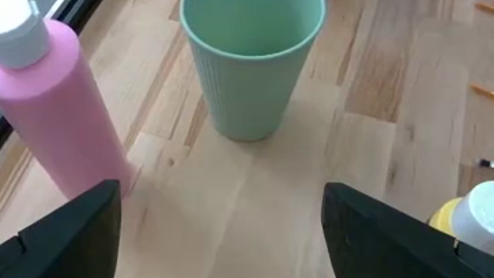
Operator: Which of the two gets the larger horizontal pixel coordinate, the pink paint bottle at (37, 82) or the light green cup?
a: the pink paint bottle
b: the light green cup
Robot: b
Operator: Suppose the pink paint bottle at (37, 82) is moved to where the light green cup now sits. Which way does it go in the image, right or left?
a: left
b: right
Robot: b
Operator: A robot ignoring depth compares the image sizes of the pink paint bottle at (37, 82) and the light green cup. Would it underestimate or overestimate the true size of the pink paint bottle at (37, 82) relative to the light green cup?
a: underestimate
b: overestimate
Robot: b
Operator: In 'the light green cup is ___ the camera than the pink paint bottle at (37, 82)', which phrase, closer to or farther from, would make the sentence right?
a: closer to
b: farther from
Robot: b
